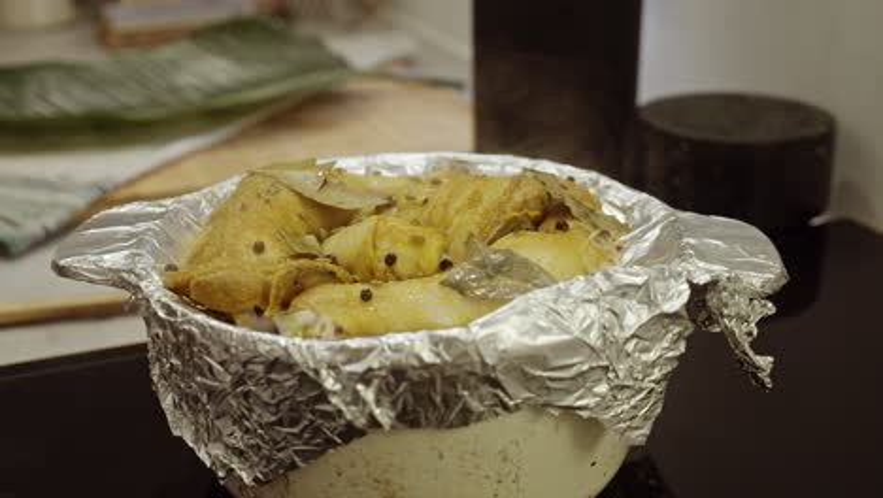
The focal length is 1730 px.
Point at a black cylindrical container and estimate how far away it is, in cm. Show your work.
Position in the image: (738, 157)
Edges: (638, 140), (831, 172)
Span in the image = sqrt((831 - 638)^2 + (172 - 140)^2) = 196 px
Physical span ≈ 12.0 cm
Distance from the camera = focal length * physical span / span in the image = 1730 * 12.0 / 196 = 105.9 cm
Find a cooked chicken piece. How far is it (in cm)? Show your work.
Position in the image: (433, 293)
Edges: (285, 331), (602, 248)
Span in the image = sqrt((602 - 285)^2 + (331 - 248)^2) = 328 px
Physical span ≈ 13.1 cm
Distance from the camera = focal length * physical span / span in the image = 1730 * 13.1 / 328 = 69.1 cm
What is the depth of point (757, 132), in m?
1.065
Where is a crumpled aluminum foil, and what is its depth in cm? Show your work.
Position in the image: (438, 368)
Edges: (149, 351), (766, 312)
Span in the image = sqrt((766 - 149)^2 + (351 - 312)^2) = 618 px
Physical span ≈ 24.6 cm
Distance from the camera = focal length * physical span / span in the image = 1730 * 24.6 / 618 = 68.9 cm
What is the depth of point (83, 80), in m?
1.460
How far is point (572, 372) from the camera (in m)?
0.676
